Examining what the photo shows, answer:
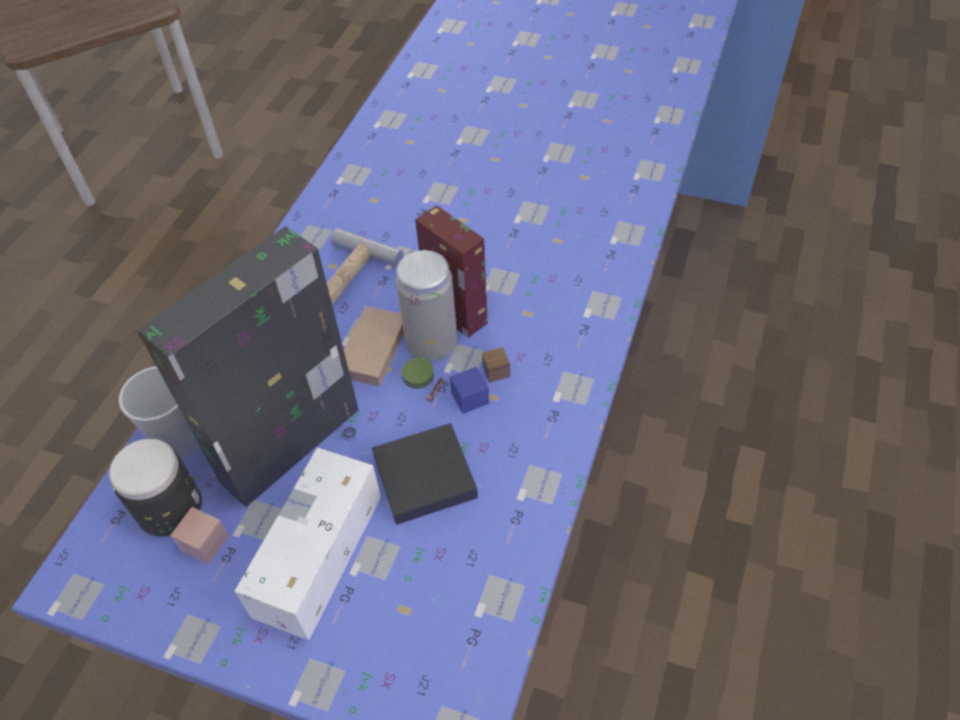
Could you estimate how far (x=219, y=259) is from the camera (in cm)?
227.5

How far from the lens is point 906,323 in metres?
2.067

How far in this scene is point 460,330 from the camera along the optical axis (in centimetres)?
118.7

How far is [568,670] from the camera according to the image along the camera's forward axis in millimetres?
1593

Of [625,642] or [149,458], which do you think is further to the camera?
[625,642]

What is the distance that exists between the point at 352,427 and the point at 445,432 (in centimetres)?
12.2

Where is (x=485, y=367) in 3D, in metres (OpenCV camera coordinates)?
(0.007, 0.010, 1.134)

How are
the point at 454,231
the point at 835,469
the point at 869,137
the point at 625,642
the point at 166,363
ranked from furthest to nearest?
1. the point at 869,137
2. the point at 835,469
3. the point at 625,642
4. the point at 454,231
5. the point at 166,363

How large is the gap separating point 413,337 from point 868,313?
1.411 meters

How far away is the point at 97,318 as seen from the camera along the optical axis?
2.162m

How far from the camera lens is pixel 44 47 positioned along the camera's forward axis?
2088mm

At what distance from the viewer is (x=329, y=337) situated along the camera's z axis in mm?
983

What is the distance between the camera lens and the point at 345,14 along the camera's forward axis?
9.792 feet

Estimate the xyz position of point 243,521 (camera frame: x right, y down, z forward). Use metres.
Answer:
(-0.280, 0.192, 1.025)

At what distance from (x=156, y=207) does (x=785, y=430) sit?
1.751 metres

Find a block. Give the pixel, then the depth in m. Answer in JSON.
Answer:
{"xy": [200, 535], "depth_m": 0.972}

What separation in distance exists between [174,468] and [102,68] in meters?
2.340

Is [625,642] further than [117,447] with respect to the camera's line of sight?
No
